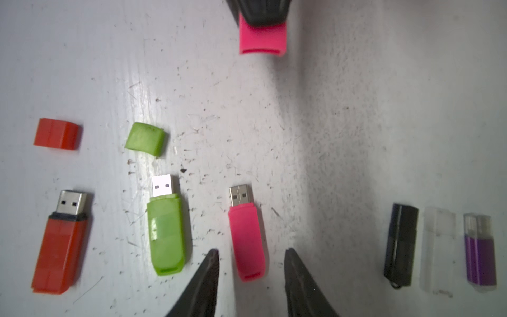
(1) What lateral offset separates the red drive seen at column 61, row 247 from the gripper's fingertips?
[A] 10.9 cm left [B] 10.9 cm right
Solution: [A]
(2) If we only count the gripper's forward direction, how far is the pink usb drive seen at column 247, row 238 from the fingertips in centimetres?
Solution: 1.7 cm
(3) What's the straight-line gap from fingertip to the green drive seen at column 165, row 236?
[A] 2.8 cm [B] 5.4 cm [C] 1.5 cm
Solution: [B]
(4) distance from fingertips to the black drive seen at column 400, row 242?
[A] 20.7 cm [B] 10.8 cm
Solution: [B]
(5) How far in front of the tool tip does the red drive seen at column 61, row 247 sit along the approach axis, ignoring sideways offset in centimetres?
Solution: 0.6 cm
